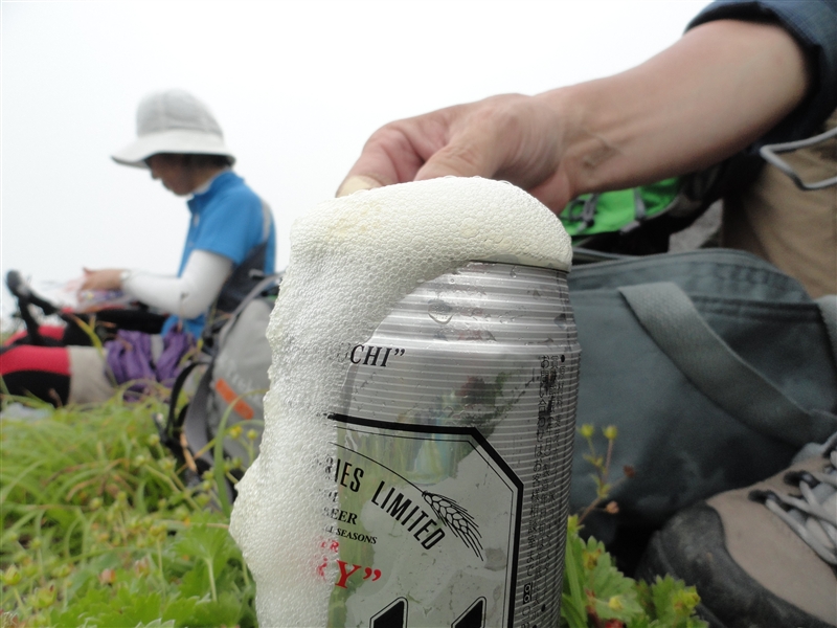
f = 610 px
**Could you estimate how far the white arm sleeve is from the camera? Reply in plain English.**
It's roughly 5.1 feet from the lens.

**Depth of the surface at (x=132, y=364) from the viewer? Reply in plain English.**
Depth: 4.6 feet.

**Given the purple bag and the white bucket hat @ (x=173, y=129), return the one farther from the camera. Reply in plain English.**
The white bucket hat is further away.

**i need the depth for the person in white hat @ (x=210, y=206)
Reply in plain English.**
The person in white hat @ (x=210, y=206) sits about 5.5 feet away.

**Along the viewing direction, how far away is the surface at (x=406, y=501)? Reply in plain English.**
1.7 feet.

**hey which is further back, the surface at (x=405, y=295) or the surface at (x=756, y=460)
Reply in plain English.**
That would be the surface at (x=756, y=460).

